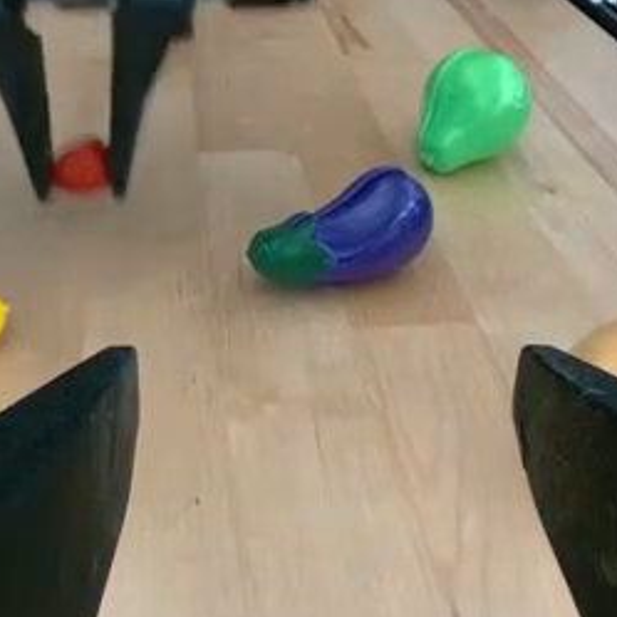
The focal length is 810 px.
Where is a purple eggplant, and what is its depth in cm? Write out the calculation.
Pixel: (343, 244)
Opposite edges: (273, 280), (428, 196)
Size in pixels = √((428 - 273)² + (280 - 196)²) = 176 px
True size ≈ 6.6 cm
Distance = focal length · true size / size in pixels = 810 · 6.6 / 176 = 30.4 cm
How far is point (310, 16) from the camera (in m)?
0.532
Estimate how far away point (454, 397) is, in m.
0.259
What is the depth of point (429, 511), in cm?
22.4
